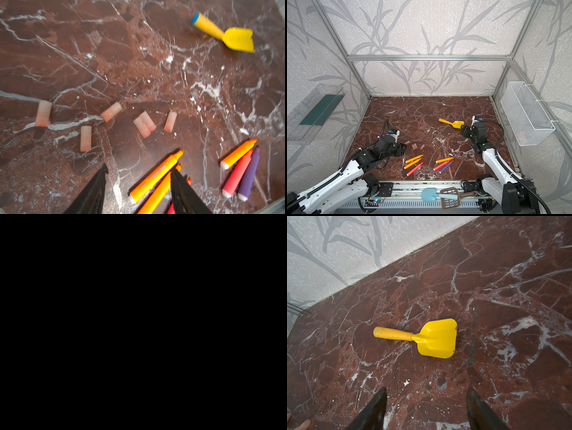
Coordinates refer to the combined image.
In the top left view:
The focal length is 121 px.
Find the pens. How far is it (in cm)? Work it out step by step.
Pixel: (154, 178)
Edge pixels: (130, 200), (182, 149)
Apparent span = sqrt((182 - 130)^2 + (200 - 149)^2) = 73 px
Physical span: about 12.1 cm
Distance from the camera = focal length * physical span / apparent span = 121 * 12.1 / 73 = 20.1 cm
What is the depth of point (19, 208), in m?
0.159
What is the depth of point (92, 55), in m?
0.233
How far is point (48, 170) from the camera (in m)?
0.176
